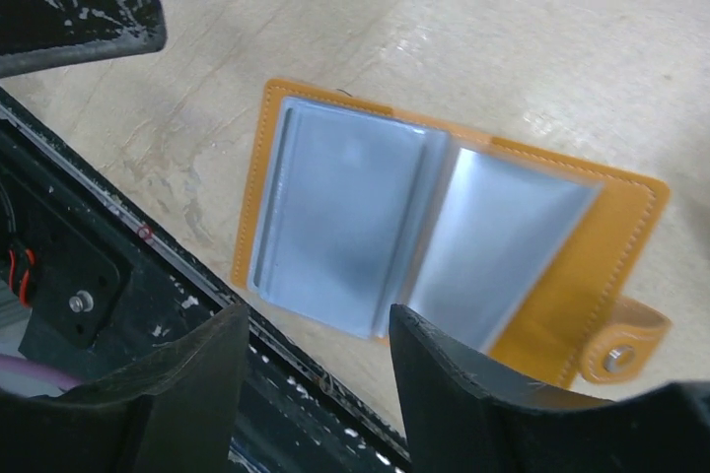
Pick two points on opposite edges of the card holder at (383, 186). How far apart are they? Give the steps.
Physical size: about 16.1 cm
Edge pixels: (246, 187), (620, 287)
Size in pixels = sqrt((620 - 246)^2 + (287 - 187)^2) = 387 px
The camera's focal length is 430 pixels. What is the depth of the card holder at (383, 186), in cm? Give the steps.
Distance = focal length * physical size / size in pixels = 430 * 16.1 / 387 = 17.9 cm
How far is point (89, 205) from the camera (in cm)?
24.4
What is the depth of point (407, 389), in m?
0.114
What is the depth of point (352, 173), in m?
0.176
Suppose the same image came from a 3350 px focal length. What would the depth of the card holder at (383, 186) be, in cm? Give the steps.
Distance = focal length * physical size / size in pixels = 3350 * 16.1 / 387 = 139.4 cm
